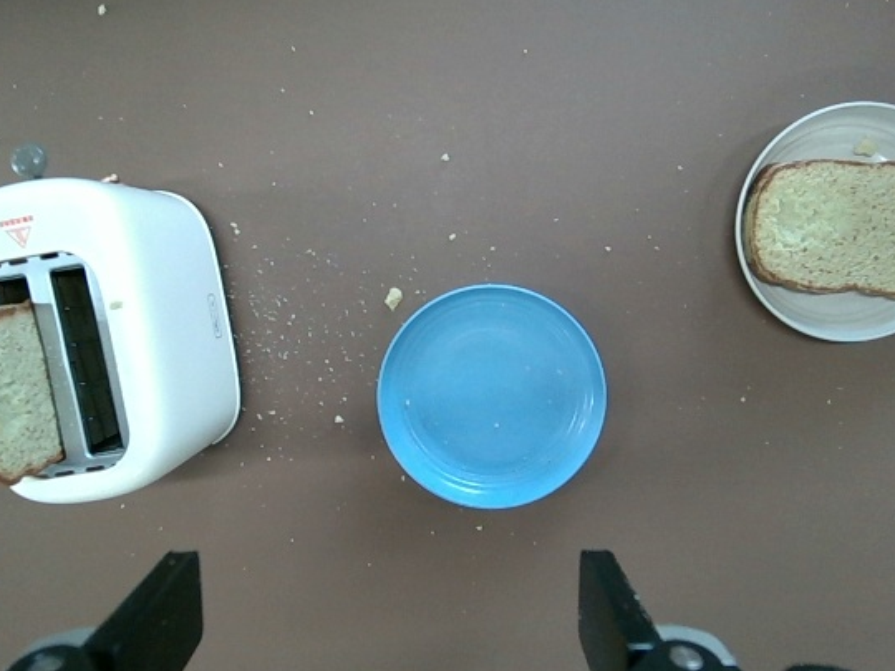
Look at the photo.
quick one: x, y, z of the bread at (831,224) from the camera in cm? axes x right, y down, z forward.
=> [33.2, -8.1, 53.2]
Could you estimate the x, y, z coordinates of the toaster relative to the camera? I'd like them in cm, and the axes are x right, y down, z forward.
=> [-21.1, -4.0, 42.1]
